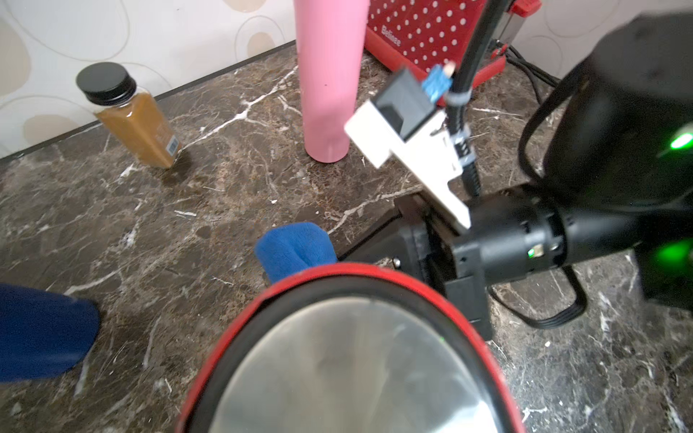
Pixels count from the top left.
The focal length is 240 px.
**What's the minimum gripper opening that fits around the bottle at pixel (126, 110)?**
5.7 centimetres

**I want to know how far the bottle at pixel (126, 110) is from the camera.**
24.3 centimetres

